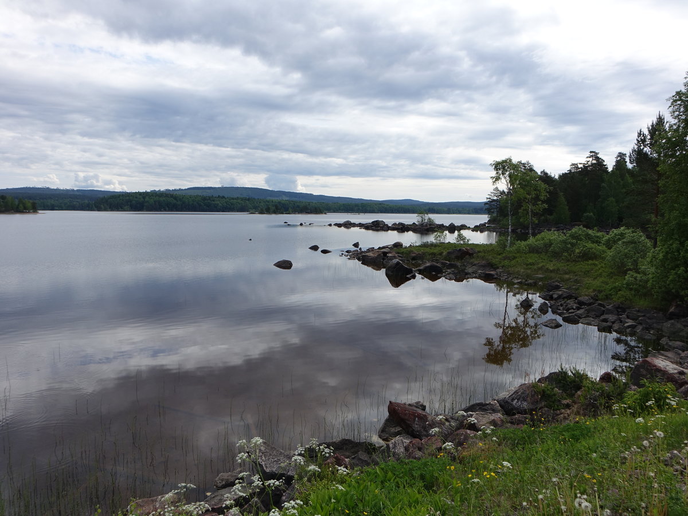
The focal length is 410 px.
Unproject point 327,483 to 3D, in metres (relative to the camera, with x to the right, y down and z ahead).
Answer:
(-0.34, 4.55, 8.23)

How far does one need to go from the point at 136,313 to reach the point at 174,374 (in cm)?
1272

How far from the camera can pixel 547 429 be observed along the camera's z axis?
1034cm

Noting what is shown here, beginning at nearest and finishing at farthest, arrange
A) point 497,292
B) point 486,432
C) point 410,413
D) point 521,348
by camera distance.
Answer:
point 486,432 < point 410,413 < point 521,348 < point 497,292

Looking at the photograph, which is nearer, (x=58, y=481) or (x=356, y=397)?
(x=58, y=481)

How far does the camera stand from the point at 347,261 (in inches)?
2351

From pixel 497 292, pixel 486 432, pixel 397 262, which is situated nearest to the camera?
pixel 486 432

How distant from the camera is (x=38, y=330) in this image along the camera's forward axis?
2480 cm

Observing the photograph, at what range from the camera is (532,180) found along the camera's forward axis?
56.6 meters

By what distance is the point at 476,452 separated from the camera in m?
9.27

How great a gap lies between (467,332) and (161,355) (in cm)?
1766

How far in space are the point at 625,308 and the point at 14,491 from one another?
3388cm

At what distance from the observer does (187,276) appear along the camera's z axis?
44.3m

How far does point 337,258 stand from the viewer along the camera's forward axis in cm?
6266

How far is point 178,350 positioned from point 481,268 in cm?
3845

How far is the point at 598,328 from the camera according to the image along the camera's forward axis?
2623cm

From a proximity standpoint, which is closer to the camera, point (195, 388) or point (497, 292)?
point (195, 388)

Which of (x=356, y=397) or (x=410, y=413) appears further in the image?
(x=356, y=397)

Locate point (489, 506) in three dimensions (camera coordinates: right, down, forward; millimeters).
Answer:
(2273, 3888, 6391)

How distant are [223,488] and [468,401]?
9923mm

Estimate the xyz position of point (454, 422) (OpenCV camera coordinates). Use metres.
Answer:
(3.62, 5.40, 13.38)

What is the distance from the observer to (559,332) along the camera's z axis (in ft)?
83.9

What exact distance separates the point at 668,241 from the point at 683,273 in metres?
2.38
